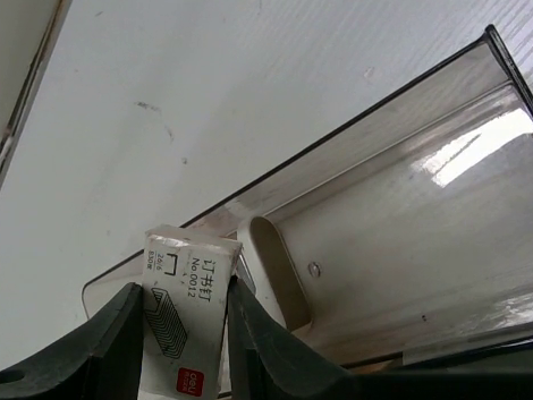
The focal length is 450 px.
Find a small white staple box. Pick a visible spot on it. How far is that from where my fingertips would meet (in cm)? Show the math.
Where the fingertips would meet: pixel (187, 290), depth ≈ 14.9 cm
Small white staple box: pixel (184, 318), depth ≈ 13.6 cm
Forward = object depth − fingertip depth = 13.6 − 14.9 = -1.3 cm
Right of the fingertips ≈ 0.0 cm
Down from the fingertips ≈ 0.7 cm
Straight-line distance = √(forward² + right² + down²) = √((-1.3)² + 0.0² + 0.7²) = 1.5 cm
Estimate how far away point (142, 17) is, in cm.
29.6
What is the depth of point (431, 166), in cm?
18.6
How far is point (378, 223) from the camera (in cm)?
20.3
